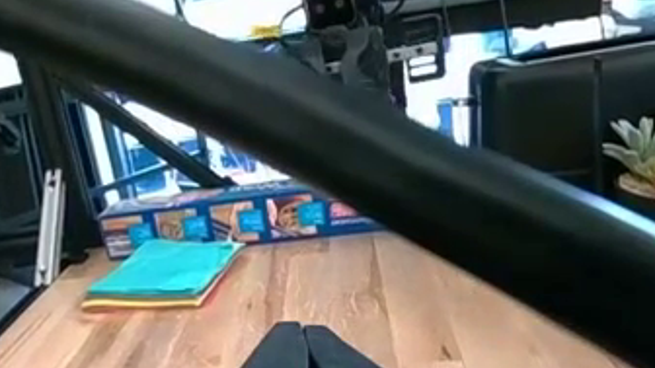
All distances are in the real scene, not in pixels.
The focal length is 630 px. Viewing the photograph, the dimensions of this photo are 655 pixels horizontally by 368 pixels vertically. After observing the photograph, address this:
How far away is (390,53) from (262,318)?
26.1cm

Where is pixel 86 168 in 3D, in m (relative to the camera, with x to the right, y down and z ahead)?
(-0.296, -0.020, 0.747)

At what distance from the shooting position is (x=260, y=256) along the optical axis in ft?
2.196

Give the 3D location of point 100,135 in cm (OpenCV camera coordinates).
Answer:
(-27.9, -6.1, 75.4)

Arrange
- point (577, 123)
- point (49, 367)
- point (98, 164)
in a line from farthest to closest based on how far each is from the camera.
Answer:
point (98, 164) → point (577, 123) → point (49, 367)

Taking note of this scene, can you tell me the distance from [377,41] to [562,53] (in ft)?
0.724

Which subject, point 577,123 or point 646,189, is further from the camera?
point 577,123

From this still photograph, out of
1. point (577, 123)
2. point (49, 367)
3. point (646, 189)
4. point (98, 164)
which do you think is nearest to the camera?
point (49, 367)

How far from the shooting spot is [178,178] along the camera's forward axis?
754 mm

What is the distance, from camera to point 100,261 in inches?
28.53

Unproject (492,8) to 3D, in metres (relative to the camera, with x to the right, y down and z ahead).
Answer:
(0.274, -0.296, 1.156)

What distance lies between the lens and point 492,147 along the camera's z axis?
2.063 ft

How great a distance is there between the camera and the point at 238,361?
468 millimetres

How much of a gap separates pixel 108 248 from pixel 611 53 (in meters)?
0.554

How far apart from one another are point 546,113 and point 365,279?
0.223 m

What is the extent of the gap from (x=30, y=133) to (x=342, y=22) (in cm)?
41.3

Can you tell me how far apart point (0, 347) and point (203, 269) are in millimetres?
202

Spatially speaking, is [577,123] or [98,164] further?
[98,164]

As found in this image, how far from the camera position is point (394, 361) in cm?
44.4

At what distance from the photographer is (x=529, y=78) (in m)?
0.606

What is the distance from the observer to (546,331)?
0.461 metres

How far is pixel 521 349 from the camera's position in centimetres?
44.4
